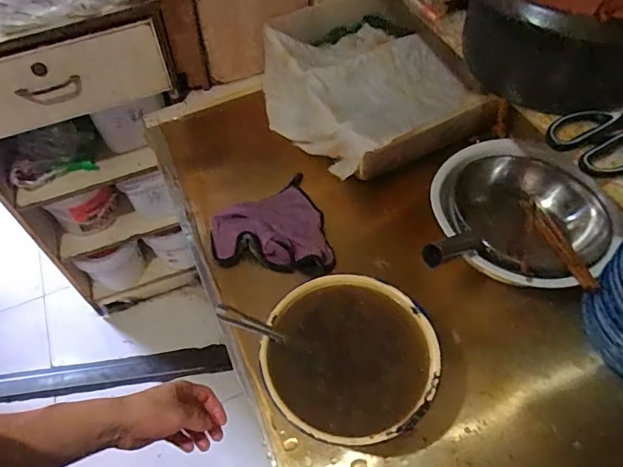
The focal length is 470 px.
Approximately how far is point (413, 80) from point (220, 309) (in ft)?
2.051

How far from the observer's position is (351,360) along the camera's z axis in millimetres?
576

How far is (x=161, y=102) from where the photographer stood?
42.05 inches

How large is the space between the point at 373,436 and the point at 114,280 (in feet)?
3.958

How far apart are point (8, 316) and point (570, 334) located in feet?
5.831

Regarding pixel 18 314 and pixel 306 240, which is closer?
pixel 306 240

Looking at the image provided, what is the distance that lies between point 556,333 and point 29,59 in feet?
3.353

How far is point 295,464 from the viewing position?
594 millimetres

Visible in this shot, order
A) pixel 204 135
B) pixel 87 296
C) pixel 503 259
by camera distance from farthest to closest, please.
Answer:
pixel 87 296 → pixel 204 135 → pixel 503 259

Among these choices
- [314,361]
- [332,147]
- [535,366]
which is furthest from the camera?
[332,147]

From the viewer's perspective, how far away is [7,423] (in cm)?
42.5

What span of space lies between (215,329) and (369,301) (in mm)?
1124

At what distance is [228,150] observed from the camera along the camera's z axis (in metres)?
0.989

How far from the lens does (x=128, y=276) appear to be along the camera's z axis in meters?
1.498

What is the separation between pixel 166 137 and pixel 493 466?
2.705ft

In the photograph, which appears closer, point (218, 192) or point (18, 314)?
point (218, 192)

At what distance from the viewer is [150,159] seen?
1221 mm

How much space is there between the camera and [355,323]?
1.976ft

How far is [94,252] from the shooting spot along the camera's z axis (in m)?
1.389

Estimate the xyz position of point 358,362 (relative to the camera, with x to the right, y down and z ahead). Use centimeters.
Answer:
(5.5, 15.6, 57.4)

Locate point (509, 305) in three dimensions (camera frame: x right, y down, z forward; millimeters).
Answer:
(309, 114, 768)

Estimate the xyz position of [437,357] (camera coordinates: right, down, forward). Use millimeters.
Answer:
(149, 147, 574)

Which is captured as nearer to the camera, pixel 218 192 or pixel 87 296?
pixel 218 192
